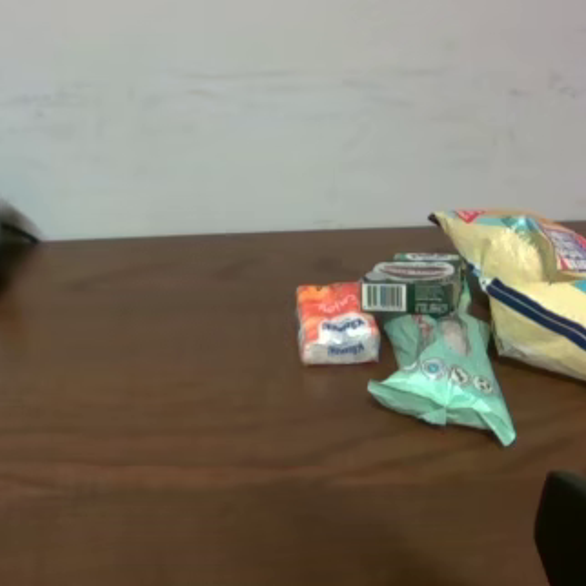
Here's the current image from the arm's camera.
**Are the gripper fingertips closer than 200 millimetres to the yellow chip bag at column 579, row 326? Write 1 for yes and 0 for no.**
0

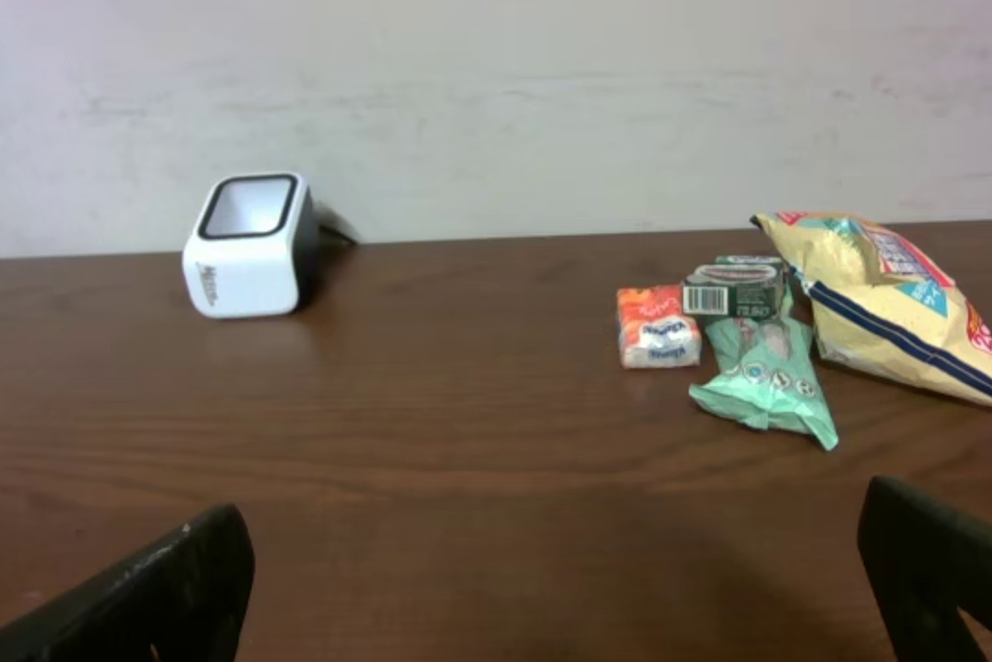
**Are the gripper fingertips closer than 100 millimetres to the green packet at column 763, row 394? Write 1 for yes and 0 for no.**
0

